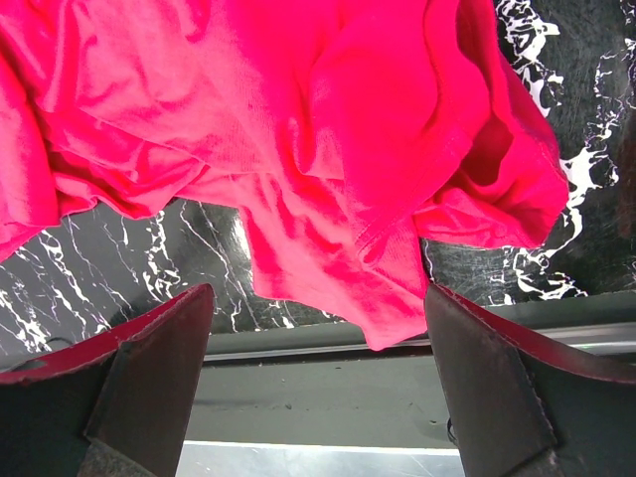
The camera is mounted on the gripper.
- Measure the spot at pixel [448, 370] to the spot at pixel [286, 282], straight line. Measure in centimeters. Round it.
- ~22 centimeters
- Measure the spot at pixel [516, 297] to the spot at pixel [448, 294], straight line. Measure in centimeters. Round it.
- ~19 centimeters
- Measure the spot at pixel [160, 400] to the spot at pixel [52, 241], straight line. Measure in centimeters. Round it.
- ~39 centimeters
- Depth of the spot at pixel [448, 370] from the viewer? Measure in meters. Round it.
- ~0.12 meters
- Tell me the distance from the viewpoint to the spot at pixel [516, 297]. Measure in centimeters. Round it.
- ~29 centimeters
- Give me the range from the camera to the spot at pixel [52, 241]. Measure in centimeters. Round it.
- ~41 centimeters
